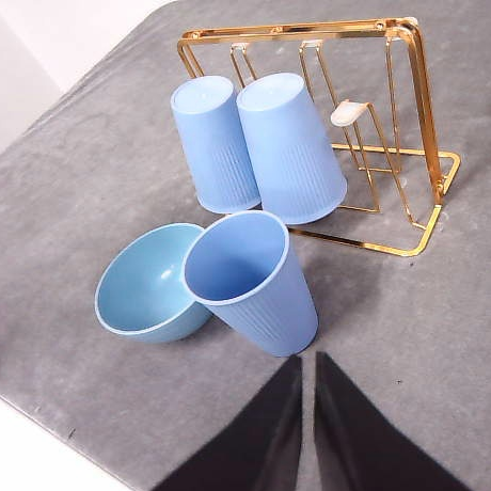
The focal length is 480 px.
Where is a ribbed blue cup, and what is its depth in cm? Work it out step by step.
Location: (299, 176)
Opposite edges: (258, 79), (314, 220)
Span in the image = √((314 − 258)² + (220 − 79)²) = 152 px
Real span ≈ 12.6 cm
Distance from the camera = focal length × real span / span in the image = 480 × 12.6 / 152 = 39.8 cm
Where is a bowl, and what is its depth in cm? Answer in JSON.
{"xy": [142, 301], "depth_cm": 46.6}
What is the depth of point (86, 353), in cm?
47.6
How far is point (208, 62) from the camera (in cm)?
77.5
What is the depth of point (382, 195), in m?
0.474
